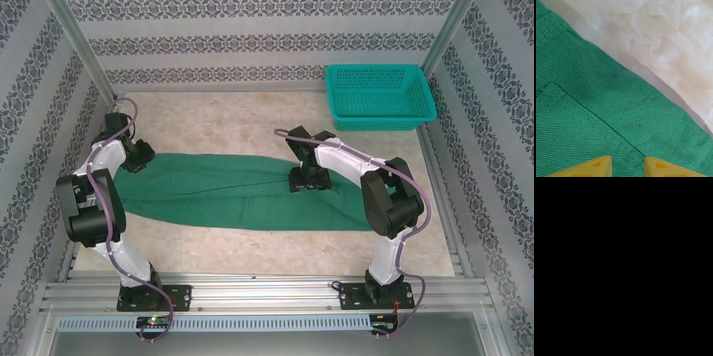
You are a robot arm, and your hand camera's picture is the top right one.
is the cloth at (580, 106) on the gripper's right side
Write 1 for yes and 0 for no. 0
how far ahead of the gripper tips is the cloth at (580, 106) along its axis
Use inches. 2.1in
